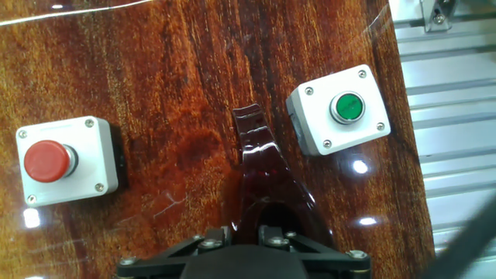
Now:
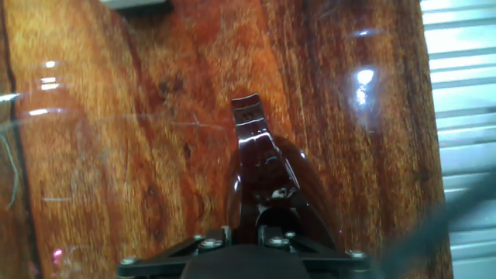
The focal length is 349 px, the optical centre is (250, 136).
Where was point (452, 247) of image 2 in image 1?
out of view
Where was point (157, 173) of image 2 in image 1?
out of view
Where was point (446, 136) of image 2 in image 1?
out of view
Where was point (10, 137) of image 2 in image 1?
out of view
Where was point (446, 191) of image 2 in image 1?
out of view
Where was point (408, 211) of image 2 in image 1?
out of view
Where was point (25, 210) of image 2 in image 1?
out of view
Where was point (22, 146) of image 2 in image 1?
out of view
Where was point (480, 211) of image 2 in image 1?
out of view
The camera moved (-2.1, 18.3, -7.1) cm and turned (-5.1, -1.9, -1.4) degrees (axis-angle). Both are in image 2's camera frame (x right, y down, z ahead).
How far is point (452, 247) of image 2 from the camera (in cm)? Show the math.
In image 1: out of view, so can't triangulate
Depth ≈ 48.1 cm
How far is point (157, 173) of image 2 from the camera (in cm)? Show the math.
In image 1: out of view, so can't triangulate
Depth ≈ 46.2 cm
